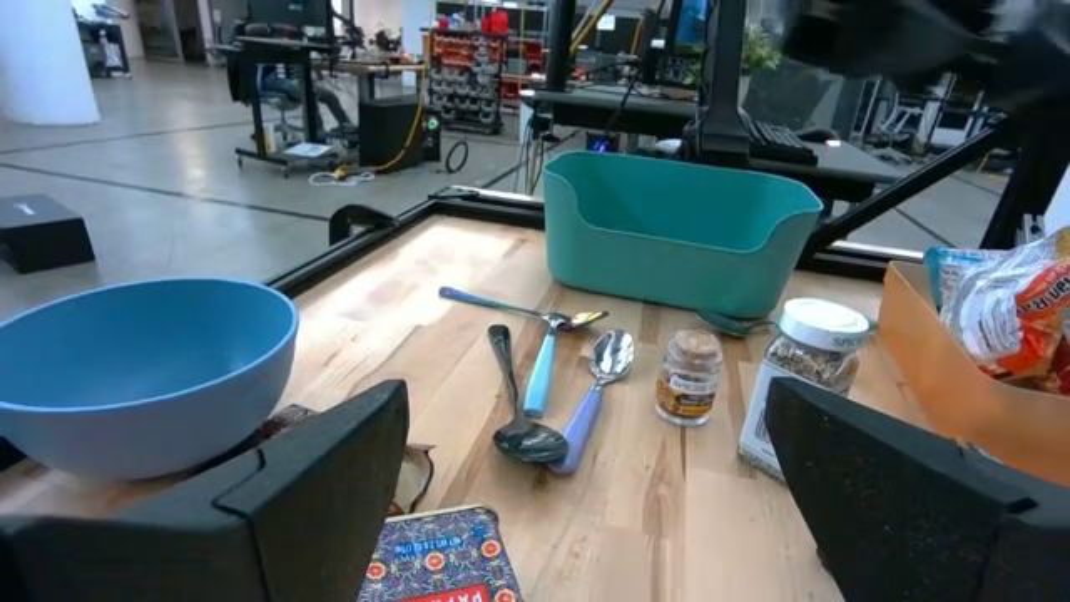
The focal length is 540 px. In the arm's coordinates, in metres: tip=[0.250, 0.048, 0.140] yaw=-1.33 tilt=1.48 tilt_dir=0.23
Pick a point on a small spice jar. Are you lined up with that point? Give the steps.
Small spice jar: pixel (689, 373)
Where the gripper would land, going straight down: below the picture
Gap right in the picture ~ 0.098 m
Gap up in the picture ~ 0.214 m
Picture right, in the arm's axes = (cos(yaw), sin(yaw)) = (cos(-1.33), sin(-1.33)) = (0.238, -0.971)
Picture up, in the arm's axes = (-sin(yaw), cos(yaw)) = (0.971, 0.238)
Move = gap right * picture right + gap up * picture up = 0.098 * (0.238, -0.971) + 0.214 * (0.971, 0.238) = (0.231, -0.044) m
Goal = tip + move = (0.250, 0.048) + (0.231, -0.044) = (0.481, 0.004) m
Distance to move = sqrt(0.231**2 + (-0.044)**2) = 0.235 m
Lined up (within 0.02 m)? 0.235 >= 0.02, so no
